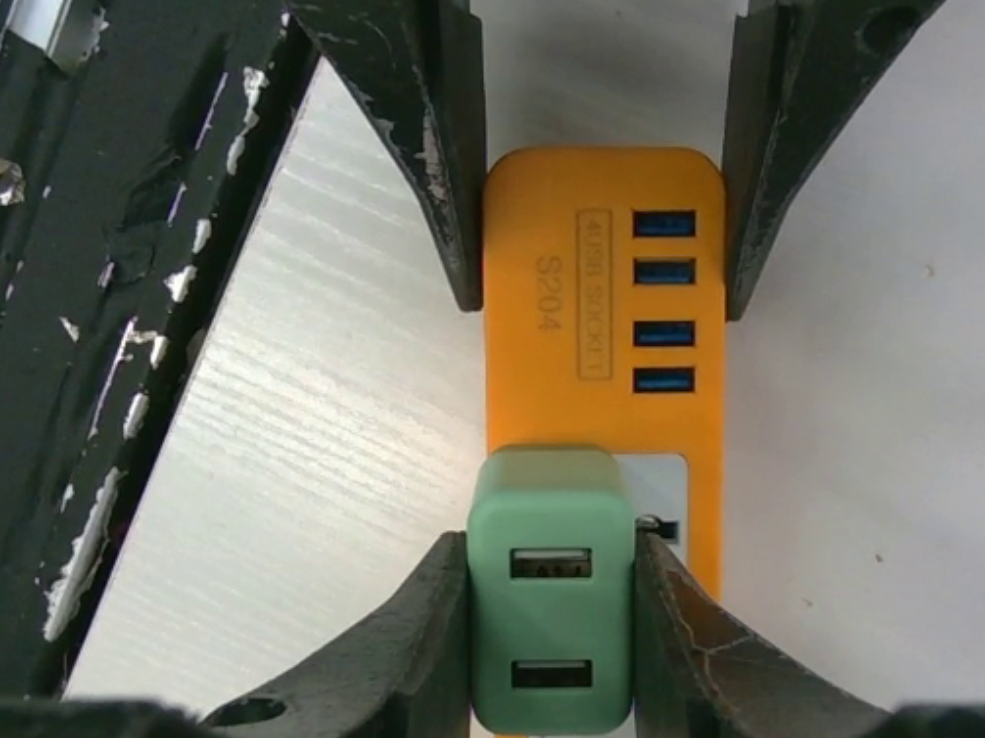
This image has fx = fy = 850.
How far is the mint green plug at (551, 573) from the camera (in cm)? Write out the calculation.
Physical size ≈ 4.6 cm
Endpoints: (551, 449), (551, 733)
Size in the image = 733 - 449 = 284 px
Depth = focal length * physical size / size in the image = 850 * 4.6 / 284 = 13.8 cm
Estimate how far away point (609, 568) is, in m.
0.128
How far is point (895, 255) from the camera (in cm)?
20.1
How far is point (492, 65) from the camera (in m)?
0.196
